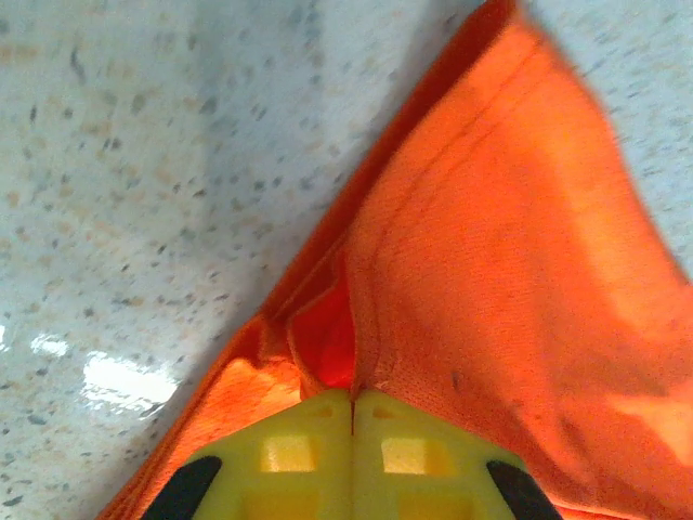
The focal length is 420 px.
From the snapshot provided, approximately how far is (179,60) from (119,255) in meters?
0.05

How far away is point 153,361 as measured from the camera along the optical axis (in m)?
0.11

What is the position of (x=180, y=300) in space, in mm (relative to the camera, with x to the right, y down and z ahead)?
(-44, 11, 110)

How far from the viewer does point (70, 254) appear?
0.10 m

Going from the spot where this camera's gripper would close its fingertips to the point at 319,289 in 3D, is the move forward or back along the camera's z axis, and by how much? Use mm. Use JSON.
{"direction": "forward", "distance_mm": 28}

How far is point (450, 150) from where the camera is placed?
125 mm

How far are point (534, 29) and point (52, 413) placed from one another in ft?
0.55

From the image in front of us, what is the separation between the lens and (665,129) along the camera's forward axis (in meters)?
0.16

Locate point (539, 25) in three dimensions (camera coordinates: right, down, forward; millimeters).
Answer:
(57, -69, 124)

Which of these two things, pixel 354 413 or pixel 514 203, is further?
pixel 514 203

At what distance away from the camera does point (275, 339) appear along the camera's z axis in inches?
4.65

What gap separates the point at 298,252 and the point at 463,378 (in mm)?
78

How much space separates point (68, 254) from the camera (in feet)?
0.32

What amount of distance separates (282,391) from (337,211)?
0.06m

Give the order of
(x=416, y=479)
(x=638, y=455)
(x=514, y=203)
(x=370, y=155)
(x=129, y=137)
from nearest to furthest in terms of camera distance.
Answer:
(x=416, y=479), (x=129, y=137), (x=370, y=155), (x=514, y=203), (x=638, y=455)

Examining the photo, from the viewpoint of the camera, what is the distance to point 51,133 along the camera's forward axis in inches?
3.44

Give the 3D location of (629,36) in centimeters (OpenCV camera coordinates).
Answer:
(9.4, -7.4, 13.8)

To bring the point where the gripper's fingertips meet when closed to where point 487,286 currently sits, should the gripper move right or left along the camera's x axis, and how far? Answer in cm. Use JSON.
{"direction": "right", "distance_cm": 4.8}

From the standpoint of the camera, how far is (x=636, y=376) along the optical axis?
7.87 inches

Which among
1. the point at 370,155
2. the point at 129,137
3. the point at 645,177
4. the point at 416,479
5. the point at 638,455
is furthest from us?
the point at 638,455

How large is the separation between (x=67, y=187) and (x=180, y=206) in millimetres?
24

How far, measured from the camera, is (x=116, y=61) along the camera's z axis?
8.7 cm

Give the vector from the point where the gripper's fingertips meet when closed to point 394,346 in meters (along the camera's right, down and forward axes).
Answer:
(0.013, -0.008, 0.033)

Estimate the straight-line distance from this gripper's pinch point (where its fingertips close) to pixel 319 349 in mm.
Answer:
28

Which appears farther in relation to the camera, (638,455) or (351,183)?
(638,455)

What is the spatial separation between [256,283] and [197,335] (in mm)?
21

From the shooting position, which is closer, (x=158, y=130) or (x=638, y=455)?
(x=158, y=130)
